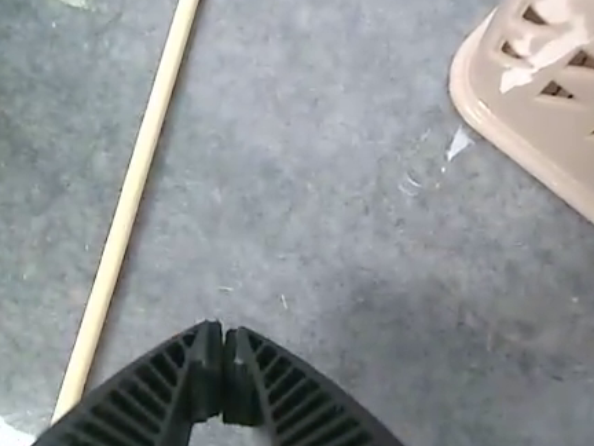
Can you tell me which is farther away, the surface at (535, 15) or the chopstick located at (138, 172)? The chopstick located at (138, 172)
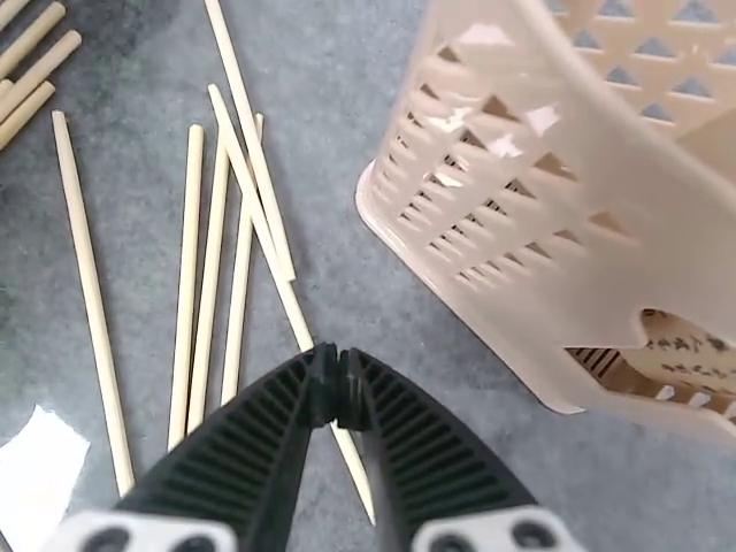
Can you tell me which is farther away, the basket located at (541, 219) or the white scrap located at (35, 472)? The white scrap
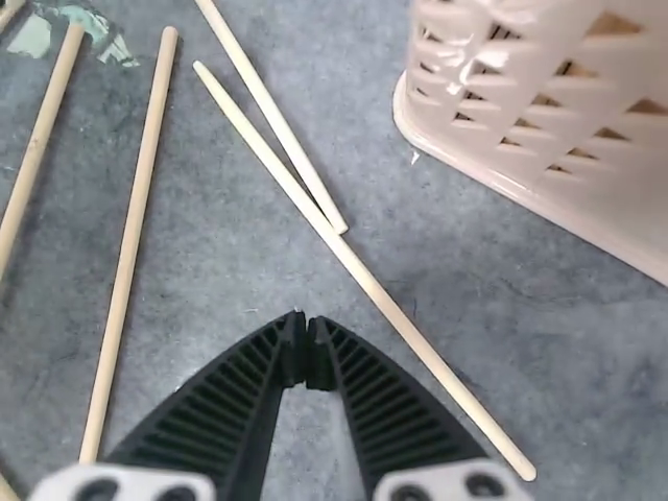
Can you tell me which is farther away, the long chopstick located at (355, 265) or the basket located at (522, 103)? The long chopstick
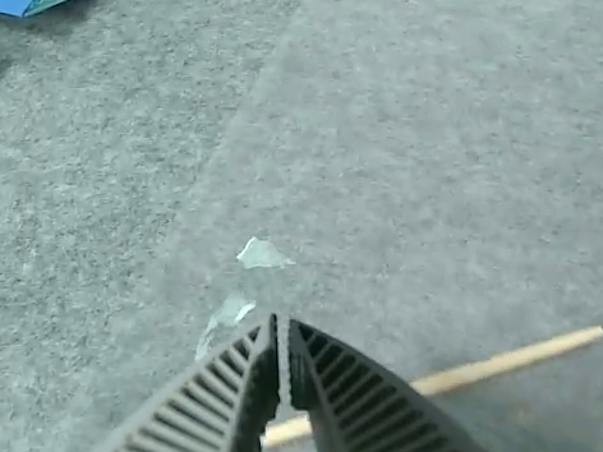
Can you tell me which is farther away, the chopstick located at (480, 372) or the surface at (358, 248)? The surface at (358, 248)
